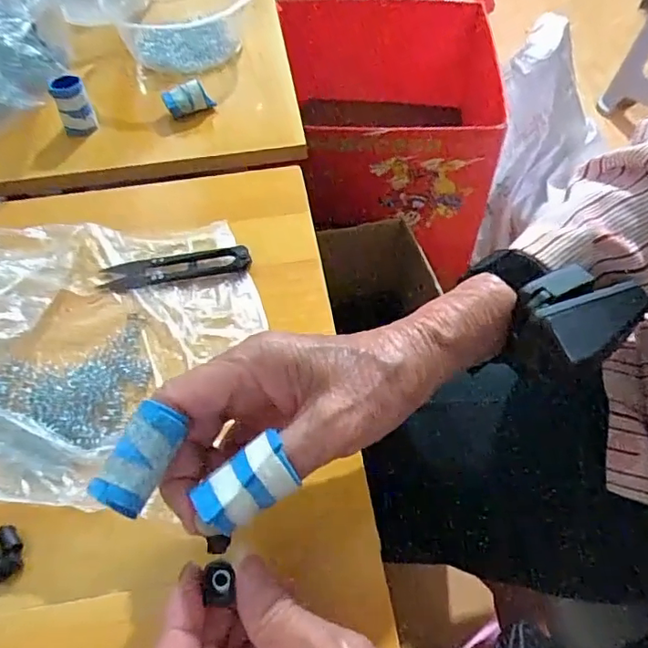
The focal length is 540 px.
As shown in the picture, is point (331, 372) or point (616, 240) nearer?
point (331, 372)

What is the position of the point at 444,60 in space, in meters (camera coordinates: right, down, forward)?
(0.223, -0.489, 1.009)

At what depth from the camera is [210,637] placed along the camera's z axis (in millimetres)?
212

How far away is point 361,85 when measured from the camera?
3.390 ft

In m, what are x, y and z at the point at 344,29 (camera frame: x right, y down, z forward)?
(0.036, -0.521, 0.962)

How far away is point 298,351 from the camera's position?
219 millimetres

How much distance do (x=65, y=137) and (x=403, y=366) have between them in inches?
15.30

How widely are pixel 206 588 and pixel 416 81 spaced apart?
1017mm

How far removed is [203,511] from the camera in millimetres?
201

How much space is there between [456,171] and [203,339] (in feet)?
1.80

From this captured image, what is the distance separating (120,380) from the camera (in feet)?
1.05

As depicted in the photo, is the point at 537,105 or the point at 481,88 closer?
the point at 537,105

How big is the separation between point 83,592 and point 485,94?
110.4cm

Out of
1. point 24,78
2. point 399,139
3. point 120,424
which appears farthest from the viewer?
point 399,139

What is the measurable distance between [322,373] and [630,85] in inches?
55.07

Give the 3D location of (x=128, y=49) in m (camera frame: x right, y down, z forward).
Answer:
(-0.189, -0.264, 0.524)

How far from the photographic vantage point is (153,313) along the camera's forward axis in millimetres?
350

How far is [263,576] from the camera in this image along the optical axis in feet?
0.71

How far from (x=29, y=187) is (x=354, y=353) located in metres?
0.35

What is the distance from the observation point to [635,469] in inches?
12.30

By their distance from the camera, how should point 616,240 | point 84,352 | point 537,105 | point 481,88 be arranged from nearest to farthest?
point 616,240, point 84,352, point 537,105, point 481,88

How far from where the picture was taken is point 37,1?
41.9 centimetres

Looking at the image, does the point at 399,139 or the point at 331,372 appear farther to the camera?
the point at 399,139
